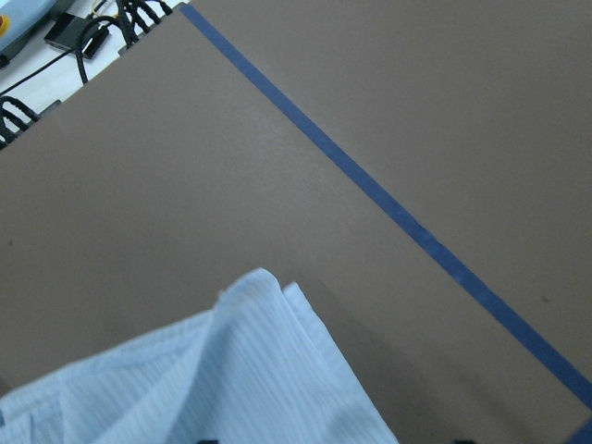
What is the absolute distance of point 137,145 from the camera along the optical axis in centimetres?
32.0

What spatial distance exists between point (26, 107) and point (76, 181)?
18.1cm

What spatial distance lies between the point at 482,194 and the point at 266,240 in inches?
5.30

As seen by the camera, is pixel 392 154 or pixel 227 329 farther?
pixel 392 154

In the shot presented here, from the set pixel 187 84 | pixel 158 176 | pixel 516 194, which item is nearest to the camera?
pixel 516 194

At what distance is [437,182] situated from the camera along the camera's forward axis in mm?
265

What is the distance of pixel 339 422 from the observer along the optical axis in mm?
221

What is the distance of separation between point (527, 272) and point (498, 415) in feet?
0.255

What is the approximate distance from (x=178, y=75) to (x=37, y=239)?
16.1cm

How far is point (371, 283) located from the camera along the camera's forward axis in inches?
9.90

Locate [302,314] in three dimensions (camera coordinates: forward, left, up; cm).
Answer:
(24.4, -0.3, -5.4)

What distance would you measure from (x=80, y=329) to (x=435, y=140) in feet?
0.855

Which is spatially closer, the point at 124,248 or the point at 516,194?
the point at 516,194

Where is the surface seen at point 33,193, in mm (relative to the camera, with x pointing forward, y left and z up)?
(324, 200, 20)

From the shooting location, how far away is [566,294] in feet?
0.753

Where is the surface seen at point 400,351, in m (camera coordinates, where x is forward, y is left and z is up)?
(0.236, -0.057, -0.072)

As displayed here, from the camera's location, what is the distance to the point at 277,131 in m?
0.300

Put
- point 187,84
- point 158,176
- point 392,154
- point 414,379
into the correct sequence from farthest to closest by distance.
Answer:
1. point 187,84
2. point 158,176
3. point 392,154
4. point 414,379

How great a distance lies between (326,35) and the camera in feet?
1.050

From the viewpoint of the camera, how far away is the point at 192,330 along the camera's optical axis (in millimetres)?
261

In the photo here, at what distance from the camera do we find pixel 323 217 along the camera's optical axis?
0.890 feet

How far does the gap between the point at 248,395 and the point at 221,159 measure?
0.512ft
